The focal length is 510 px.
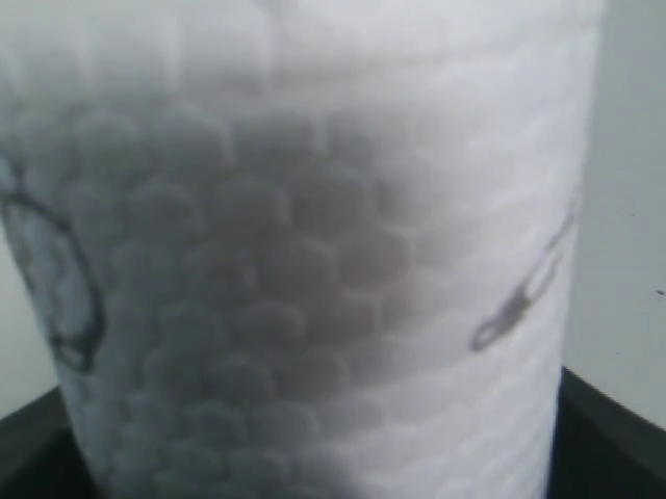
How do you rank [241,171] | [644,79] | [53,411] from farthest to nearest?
1. [644,79]
2. [53,411]
3. [241,171]

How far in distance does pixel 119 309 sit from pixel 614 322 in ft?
1.943

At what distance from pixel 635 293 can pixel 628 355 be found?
0.215 feet

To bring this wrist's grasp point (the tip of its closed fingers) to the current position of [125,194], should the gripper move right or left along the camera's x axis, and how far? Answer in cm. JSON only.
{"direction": "left", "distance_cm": 2.0}

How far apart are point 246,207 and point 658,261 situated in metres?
0.597

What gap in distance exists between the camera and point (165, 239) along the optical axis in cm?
5.3

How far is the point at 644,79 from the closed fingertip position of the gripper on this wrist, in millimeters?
543

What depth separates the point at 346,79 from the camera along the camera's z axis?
1.90 inches

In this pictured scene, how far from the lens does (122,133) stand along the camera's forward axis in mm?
50

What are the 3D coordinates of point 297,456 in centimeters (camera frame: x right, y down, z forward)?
(-0.4, 2.7, 6.0)

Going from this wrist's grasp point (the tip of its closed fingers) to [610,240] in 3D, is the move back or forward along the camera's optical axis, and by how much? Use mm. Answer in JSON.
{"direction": "forward", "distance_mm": 419}

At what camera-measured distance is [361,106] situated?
0.049 metres

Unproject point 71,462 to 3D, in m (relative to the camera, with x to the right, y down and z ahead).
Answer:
(-0.035, 0.031, 0.069)

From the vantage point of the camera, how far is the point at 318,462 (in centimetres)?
6.0

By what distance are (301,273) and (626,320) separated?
0.591 metres

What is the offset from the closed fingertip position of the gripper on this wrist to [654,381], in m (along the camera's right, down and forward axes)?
(0.343, 0.130, 0.429)

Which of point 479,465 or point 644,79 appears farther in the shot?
point 644,79

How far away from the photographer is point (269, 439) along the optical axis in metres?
0.060

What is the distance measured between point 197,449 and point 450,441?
0.031 m

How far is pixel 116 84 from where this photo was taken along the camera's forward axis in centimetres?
4.9

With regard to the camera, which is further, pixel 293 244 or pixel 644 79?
pixel 644 79

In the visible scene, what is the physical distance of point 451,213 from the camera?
2.15 inches

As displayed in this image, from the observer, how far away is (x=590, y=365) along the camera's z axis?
1.817ft

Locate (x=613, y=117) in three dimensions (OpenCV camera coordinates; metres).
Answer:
(0.288, -0.114, 0.530)

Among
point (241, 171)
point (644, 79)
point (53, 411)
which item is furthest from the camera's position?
point (644, 79)

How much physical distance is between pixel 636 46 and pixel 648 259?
21.7 cm
